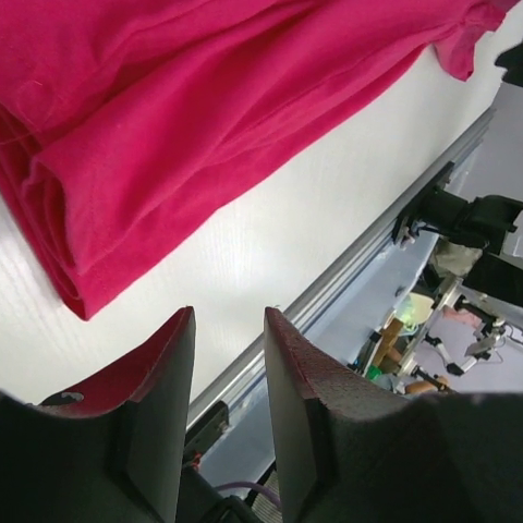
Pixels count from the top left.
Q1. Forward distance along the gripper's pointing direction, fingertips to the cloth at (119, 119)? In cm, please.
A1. 5.6

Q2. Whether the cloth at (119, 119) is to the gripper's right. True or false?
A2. false

